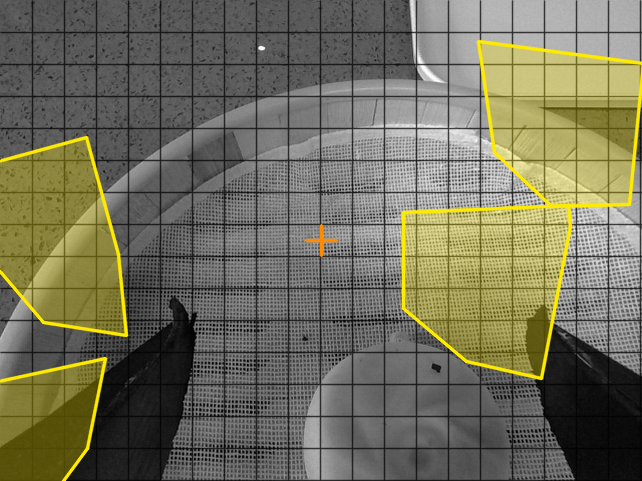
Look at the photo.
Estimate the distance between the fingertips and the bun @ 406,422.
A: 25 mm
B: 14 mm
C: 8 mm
A
